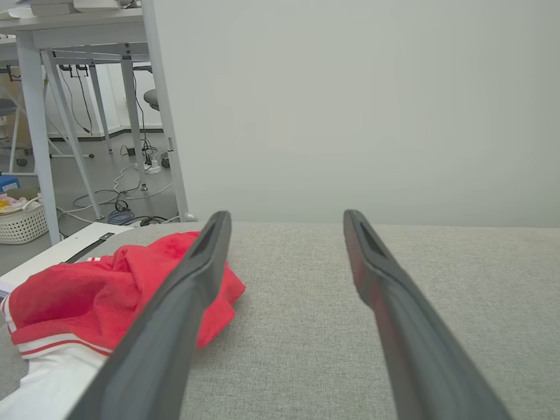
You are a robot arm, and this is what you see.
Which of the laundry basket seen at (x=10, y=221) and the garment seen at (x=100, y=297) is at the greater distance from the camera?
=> The laundry basket.
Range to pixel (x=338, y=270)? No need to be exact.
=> 14 inches.
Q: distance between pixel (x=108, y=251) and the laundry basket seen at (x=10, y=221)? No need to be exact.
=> 39 inches.
